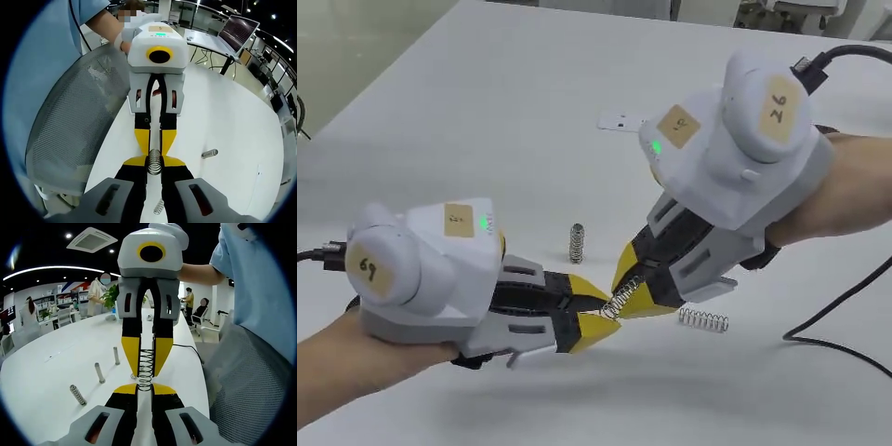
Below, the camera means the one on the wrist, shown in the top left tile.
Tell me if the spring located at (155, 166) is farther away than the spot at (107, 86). no
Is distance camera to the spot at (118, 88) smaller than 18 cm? no
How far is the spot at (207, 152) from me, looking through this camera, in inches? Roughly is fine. roughly 8 in
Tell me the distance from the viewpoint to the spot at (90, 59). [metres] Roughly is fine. roughly 0.19 m
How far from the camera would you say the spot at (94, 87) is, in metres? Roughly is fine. roughly 0.23 m
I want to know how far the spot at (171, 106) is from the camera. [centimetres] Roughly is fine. roughly 13 cm
